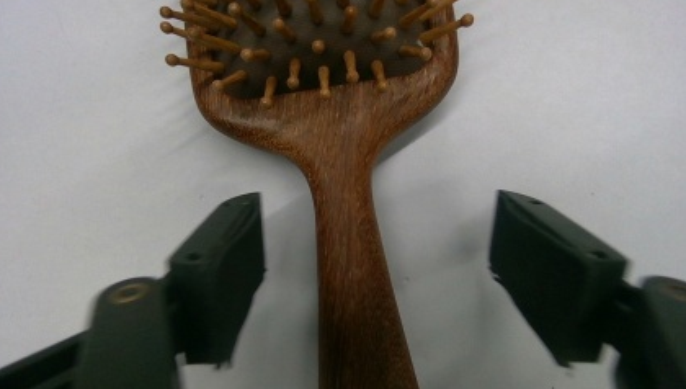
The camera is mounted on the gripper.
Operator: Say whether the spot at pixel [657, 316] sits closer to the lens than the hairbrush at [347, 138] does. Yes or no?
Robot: yes
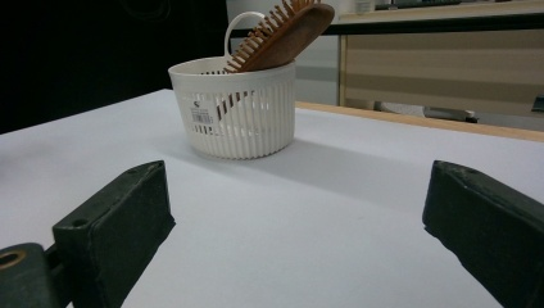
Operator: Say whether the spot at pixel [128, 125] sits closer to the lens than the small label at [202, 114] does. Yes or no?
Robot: no
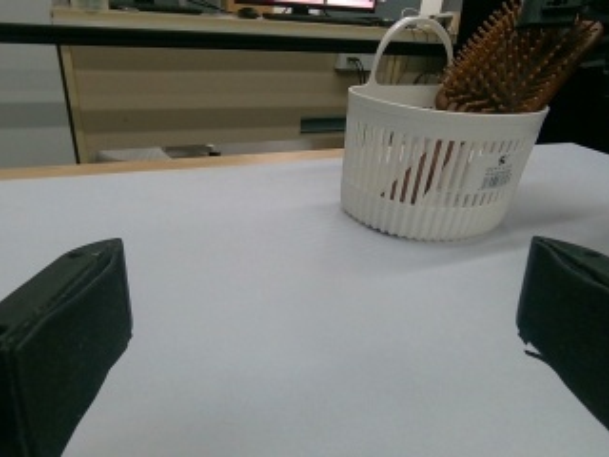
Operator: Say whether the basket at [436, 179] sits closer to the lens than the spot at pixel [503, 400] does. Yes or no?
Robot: no
